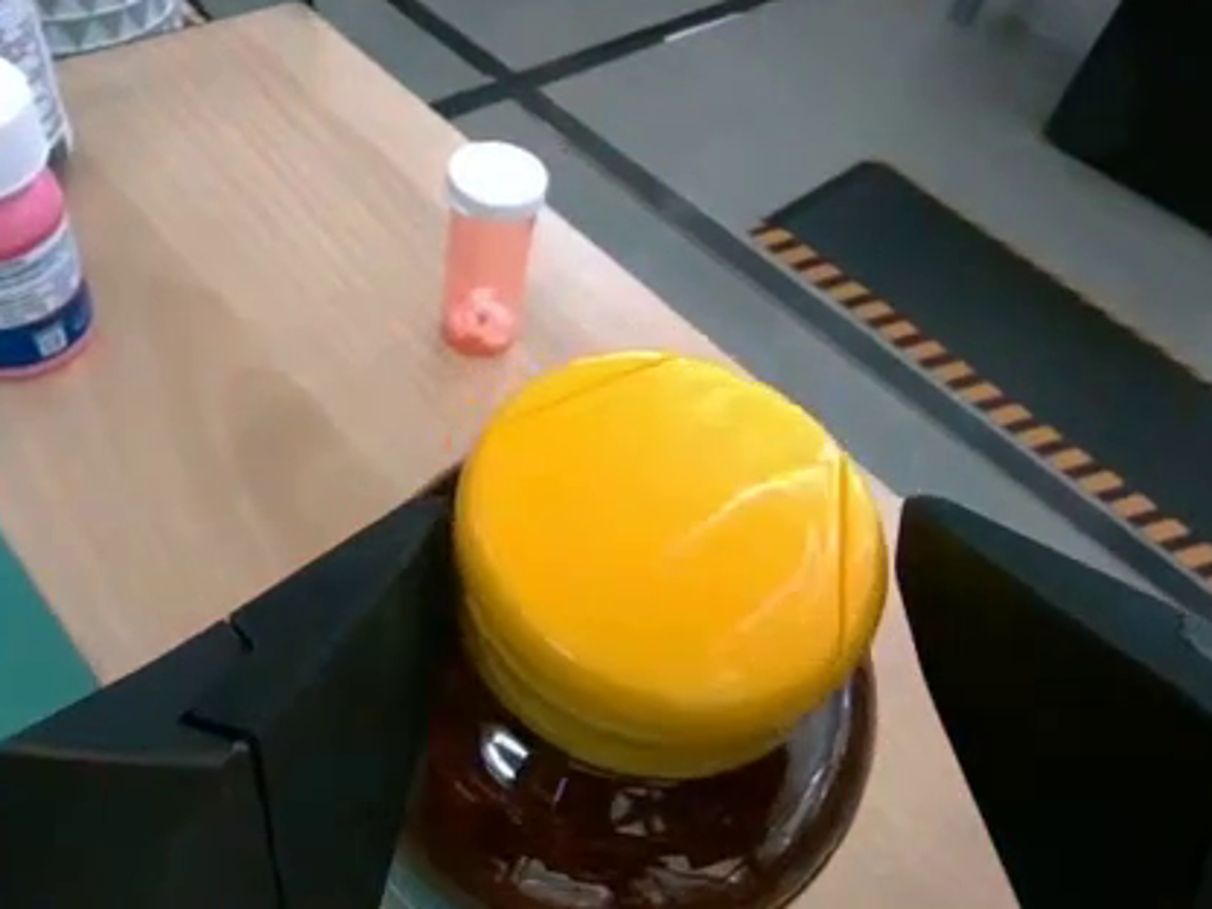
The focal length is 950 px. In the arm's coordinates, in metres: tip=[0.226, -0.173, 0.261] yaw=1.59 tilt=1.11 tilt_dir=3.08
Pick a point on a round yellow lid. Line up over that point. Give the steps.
Round yellow lid: pixel (671, 546)
Where the gripper would land: (700, 552)
Error right in the picture ≈ -0.007 m
Error up in the picture ≈ -0.011 m
Picture right, in the arm's axes = (cos(yaw), sin(yaw)) = (cos(1.59), sin(1.59)) = (-0.019, 1.000)
Picture up, in the arm's axes = (-sin(yaw), cos(yaw)) = (-1.000, -0.019)
Move = error right × picture right + error up × picture up = -0.007 × (-0.019, 1.000) + (-0.011) × (-1.000, -0.019) = (0.011, -0.007) m
Target = tip + move = (0.226, -0.173) + (0.011, -0.007) = (0.237, -0.180) m
Distance to move = √(0.011² + (-0.007)²) = 0.013 m
Lined up to begin with (within 0.02 m)? 0.013 < 0.02, so yes
